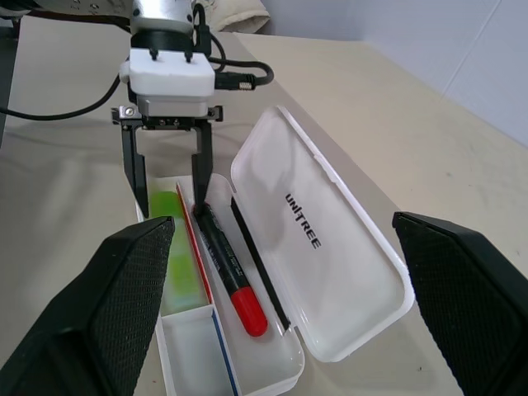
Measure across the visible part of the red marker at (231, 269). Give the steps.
Real size ≈ 1.7 cm
Endpoints: (220, 275), (240, 265)
Apparent size = √((240 − 220)² + (275 − 265)²) = 22 px
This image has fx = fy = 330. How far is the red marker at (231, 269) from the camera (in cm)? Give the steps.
Depth = focal length × real size / apparent size = 330 × 1.7 / 22 = 25.5 cm
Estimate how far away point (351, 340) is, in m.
0.205
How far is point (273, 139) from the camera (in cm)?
27.7
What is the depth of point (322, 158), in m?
0.229
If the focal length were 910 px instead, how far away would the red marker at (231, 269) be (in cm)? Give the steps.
Depth = focal length × real size / apparent size = 910 × 1.7 / 22 = 70.3 cm
